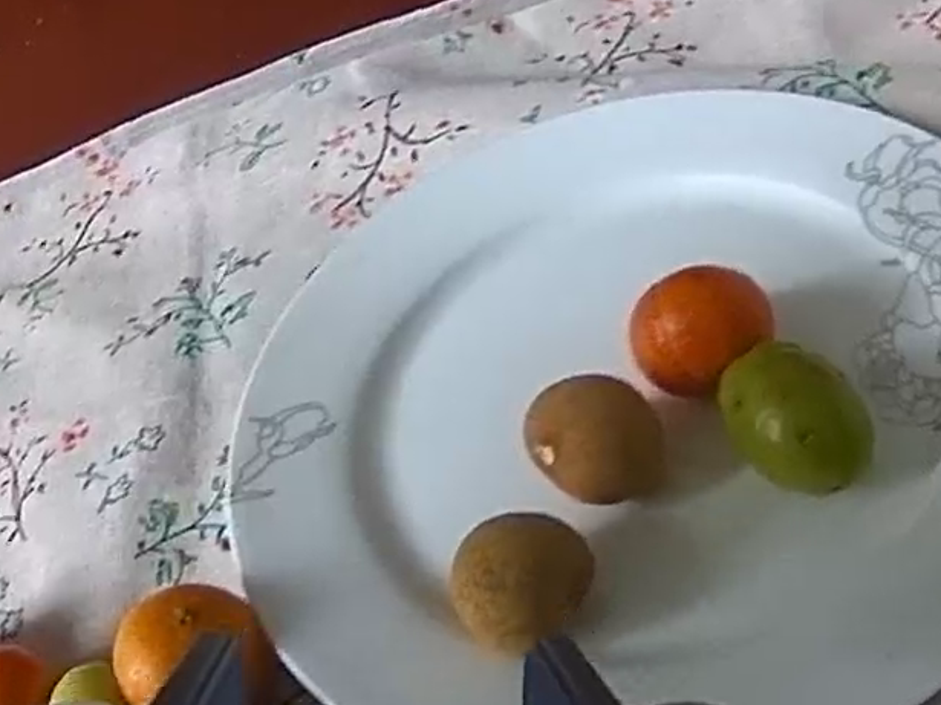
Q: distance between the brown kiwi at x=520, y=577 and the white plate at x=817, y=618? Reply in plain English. Estimated: 5.9 cm.
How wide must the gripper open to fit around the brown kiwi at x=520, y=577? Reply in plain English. Best guess: 2.7 cm.
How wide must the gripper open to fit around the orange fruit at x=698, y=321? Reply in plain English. Probably around 3.1 cm.
